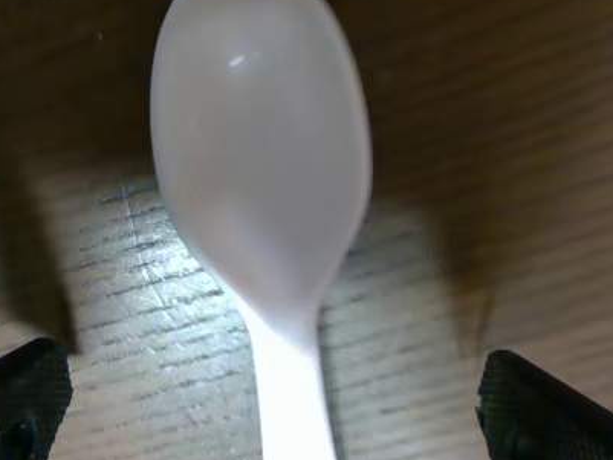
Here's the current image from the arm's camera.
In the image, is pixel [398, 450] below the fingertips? yes
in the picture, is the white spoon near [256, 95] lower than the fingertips no
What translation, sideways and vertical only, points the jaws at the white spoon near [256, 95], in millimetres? 2mm to the left, 54mm up
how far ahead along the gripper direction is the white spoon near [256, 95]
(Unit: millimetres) 5mm
